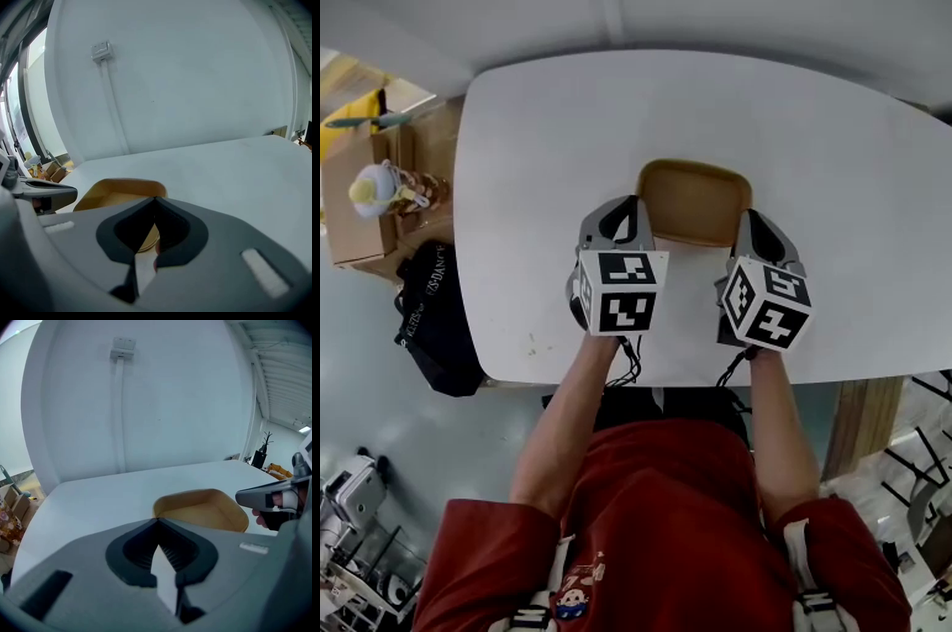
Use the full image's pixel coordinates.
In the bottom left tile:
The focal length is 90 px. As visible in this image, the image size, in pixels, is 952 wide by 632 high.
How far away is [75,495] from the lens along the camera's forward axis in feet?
0.75

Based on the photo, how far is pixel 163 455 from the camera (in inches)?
17.82

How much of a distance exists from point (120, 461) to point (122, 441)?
0.09 meters

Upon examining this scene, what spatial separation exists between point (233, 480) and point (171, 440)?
0.36 m

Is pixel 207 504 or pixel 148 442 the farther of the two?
pixel 148 442

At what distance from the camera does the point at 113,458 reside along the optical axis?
14.09 inches

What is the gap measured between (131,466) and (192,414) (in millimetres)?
417

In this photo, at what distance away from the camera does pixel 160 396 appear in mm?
312

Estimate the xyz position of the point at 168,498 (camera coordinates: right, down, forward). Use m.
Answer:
(0.027, 0.048, 0.192)

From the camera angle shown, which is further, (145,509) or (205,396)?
(205,396)

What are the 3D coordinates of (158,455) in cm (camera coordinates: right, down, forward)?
(1.1, -10.3, 44.1)

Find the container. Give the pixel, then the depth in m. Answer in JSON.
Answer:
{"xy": [201, 506], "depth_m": 0.216}

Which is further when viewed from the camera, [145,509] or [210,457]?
[210,457]

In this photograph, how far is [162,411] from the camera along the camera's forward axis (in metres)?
0.35

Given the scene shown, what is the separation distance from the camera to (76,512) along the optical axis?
0.598ft

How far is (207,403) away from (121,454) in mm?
583

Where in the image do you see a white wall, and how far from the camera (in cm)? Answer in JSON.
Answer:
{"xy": [158, 400], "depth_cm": 31.8}

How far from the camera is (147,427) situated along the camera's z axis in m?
0.36

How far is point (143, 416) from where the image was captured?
1.091 feet
